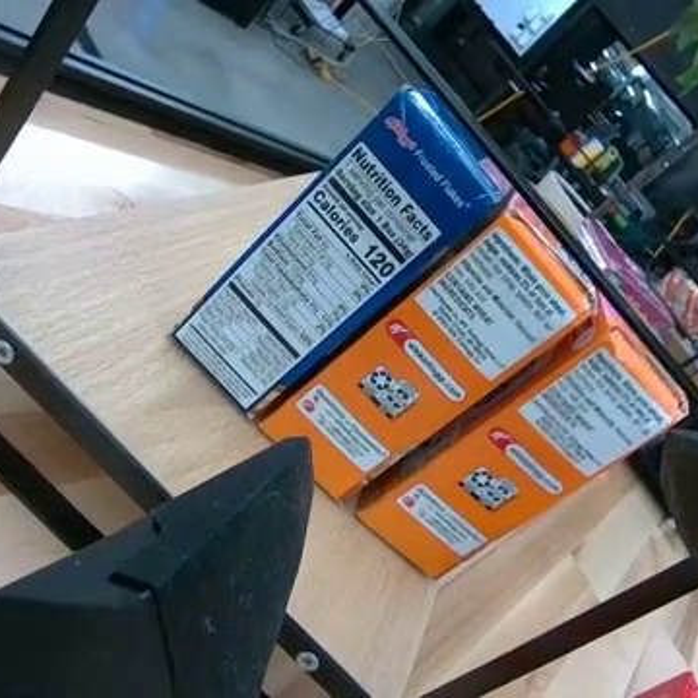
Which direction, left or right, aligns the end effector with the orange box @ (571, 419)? Right.
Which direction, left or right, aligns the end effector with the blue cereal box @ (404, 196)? Left.
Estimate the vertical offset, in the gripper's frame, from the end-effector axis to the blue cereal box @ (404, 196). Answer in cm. Shift 3.6 centimeters up.
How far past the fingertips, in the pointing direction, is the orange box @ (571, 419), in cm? Roughly 8.1 centimeters ahead of the tips.
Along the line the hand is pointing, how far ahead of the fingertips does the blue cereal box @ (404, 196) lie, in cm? 8.2 centimeters in the pointing direction.
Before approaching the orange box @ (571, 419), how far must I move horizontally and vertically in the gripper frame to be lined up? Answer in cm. You'd move 3.4 centimeters right and 3.2 centimeters down.
